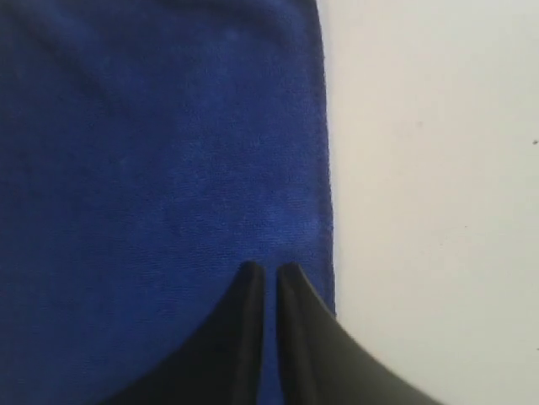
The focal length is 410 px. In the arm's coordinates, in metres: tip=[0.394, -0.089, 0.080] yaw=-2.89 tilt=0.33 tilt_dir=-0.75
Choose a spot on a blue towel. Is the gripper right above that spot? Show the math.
Blue towel: pixel (163, 134)
Where the gripper would land: (292, 242)
Error right in the image ≈ -0.063 m
Error up in the image ≈ 0.048 m
Image right, in the arm's axes = (cos(yaw), sin(yaw)) = (cos(-2.89), sin(-2.89)) = (-0.969, -0.249)
Image up, in the arm's axes = (-sin(yaw), cos(yaw)) = (0.249, -0.969)
Move = error right · image right + error up · image up = -0.063 · (-0.969, -0.249) + 0.048 · (0.249, -0.969) = (0.073, -0.031) m
New position = tip + move = (0.394, -0.089) + (0.073, -0.031) = (0.467, -0.120) m
Length of the move = √(0.073² + (-0.031)²) = 0.079 m
Lined up (within 0.02 m)? 0.079 ≥ 0.02, so no
